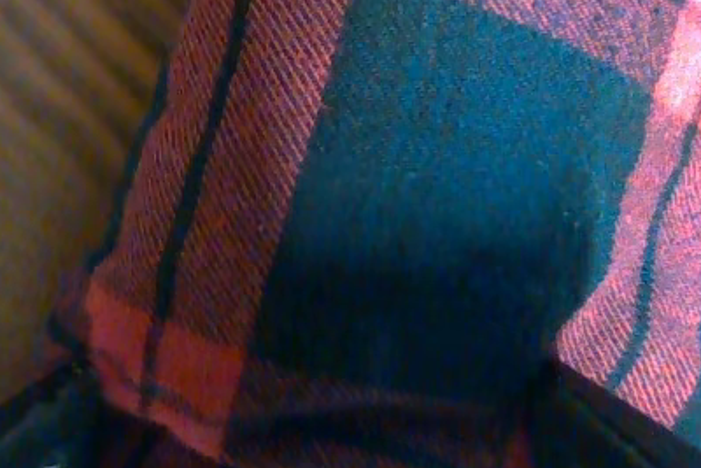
> If I'm the end effector, what's the offset to the plaid cloth located at (437, 190) from my fingertips? Give it in centimeters.
right: 2.0 / up: 3.8 / forward: 0.0
